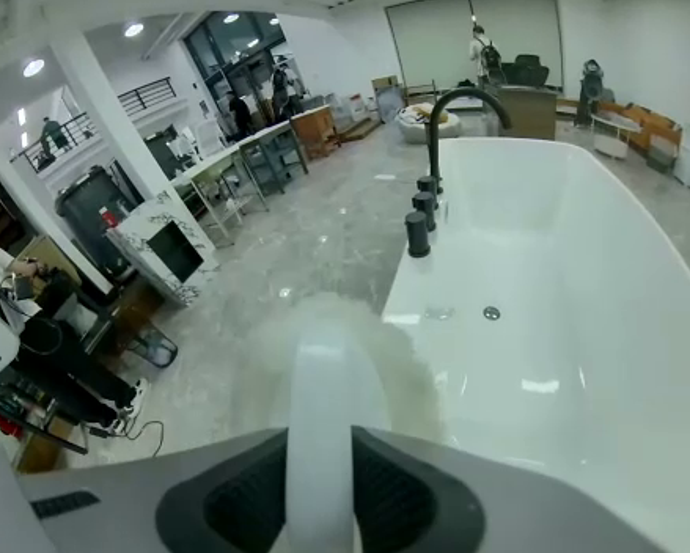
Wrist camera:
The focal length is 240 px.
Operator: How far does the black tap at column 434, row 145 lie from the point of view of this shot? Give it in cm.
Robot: 61 cm
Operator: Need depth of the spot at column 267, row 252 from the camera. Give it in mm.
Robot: 1871 mm
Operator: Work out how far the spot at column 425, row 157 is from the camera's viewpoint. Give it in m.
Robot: 2.58 m
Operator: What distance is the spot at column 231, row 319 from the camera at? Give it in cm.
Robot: 137 cm
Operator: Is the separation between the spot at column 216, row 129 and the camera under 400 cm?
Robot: Yep
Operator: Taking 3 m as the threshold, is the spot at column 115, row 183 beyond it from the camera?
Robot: Nope
